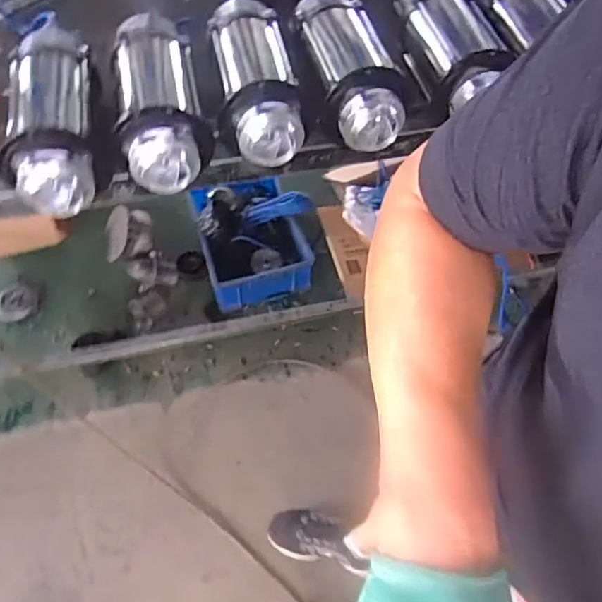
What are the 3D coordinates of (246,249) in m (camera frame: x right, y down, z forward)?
(-0.160, -0.152, 1.623)

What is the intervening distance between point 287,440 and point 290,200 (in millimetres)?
708

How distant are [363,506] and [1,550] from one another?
2.867 ft

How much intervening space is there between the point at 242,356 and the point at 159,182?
833 millimetres

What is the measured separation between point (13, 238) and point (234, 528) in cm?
105.5

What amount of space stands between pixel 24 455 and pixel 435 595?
4.522 ft

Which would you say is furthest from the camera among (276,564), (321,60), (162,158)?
(276,564)

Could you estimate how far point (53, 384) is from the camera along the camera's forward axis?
136.3cm

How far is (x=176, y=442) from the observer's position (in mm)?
1458

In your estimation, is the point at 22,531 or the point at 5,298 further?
the point at 5,298

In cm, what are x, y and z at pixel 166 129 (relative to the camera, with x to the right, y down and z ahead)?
(-18.1, -23.2, 74.2)

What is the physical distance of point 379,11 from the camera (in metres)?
0.985

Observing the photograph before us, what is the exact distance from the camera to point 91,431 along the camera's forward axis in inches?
57.11

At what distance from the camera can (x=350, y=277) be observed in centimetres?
161.7

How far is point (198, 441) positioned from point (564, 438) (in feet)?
4.130

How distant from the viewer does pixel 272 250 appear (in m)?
1.648

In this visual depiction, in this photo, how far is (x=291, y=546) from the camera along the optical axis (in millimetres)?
1292

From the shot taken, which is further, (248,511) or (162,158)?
(248,511)

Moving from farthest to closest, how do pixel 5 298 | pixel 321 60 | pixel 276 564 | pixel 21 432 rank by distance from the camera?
pixel 5 298 > pixel 21 432 > pixel 276 564 > pixel 321 60

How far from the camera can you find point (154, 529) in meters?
1.323

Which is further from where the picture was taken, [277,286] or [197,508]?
[277,286]

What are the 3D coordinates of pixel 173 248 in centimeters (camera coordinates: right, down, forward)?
(-39.1, -16.1, 169.8)

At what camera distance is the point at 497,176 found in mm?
313
